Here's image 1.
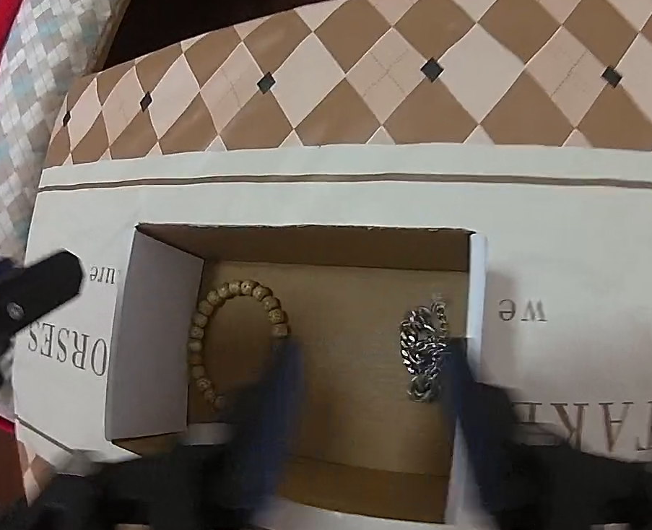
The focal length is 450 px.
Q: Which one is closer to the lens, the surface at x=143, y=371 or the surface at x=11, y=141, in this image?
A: The surface at x=143, y=371.
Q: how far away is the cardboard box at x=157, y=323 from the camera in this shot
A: Approx. 24.4cm.
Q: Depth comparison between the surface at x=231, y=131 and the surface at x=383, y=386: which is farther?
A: The surface at x=231, y=131.
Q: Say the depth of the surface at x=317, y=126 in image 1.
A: Approx. 28.0cm.
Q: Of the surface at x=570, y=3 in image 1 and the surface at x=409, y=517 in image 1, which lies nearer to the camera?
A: The surface at x=409, y=517 in image 1.
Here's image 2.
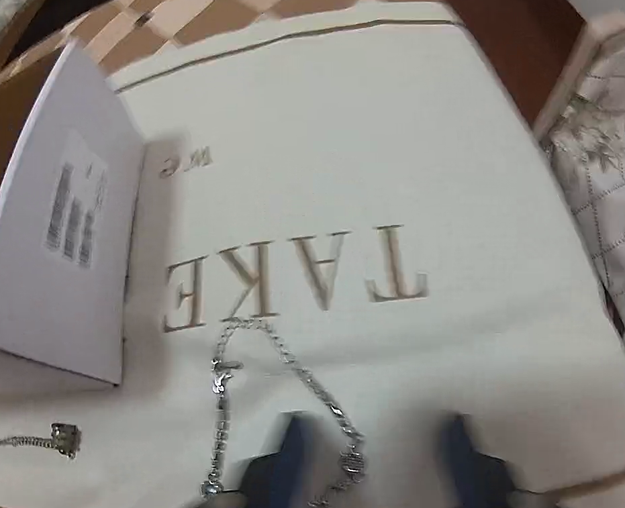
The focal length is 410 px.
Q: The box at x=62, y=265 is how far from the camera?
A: Approx. 11.8cm.
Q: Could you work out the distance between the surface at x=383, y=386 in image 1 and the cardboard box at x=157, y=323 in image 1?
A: Approx. 13.2cm.
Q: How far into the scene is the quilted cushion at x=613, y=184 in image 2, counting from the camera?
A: Approx. 37.7cm.
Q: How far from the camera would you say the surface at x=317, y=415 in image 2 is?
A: Approx. 12.4cm.
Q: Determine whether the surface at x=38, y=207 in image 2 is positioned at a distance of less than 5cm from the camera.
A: No.
